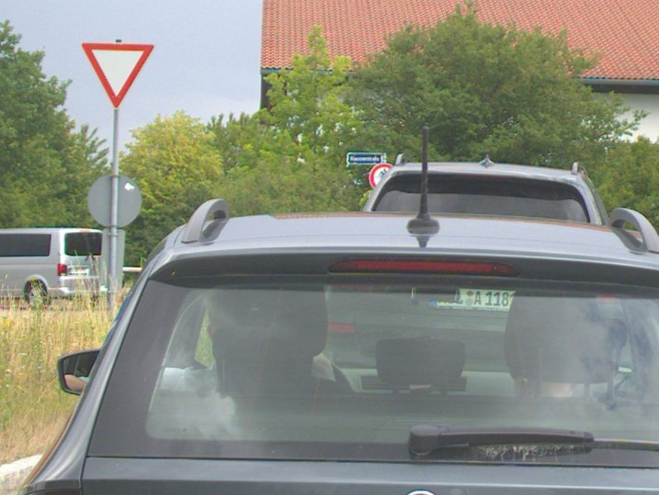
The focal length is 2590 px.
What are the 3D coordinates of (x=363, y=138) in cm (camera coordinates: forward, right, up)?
(6194, 81, 259)

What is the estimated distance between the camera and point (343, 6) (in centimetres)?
7483

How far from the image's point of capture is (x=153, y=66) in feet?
94.4

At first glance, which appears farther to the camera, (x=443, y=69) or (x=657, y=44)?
(x=657, y=44)

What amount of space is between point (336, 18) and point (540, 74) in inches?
627

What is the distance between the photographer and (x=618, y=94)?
6825cm

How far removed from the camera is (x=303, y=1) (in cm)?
7557

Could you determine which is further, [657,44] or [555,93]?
[657,44]

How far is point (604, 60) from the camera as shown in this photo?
195 ft

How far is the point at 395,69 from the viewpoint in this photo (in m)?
59.4

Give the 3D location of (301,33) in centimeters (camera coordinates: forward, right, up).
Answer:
(7128, -78, 585)

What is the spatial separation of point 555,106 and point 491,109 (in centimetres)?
164

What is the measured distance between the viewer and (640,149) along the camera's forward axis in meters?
64.9

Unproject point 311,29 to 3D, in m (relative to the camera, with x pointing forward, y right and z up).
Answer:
(71.33, -0.49, 5.95)

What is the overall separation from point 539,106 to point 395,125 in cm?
327

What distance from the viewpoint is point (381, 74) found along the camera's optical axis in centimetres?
6706

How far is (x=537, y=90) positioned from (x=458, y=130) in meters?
2.62

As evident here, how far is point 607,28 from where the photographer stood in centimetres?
7352

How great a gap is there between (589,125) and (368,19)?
661 inches

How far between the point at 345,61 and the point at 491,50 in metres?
6.22
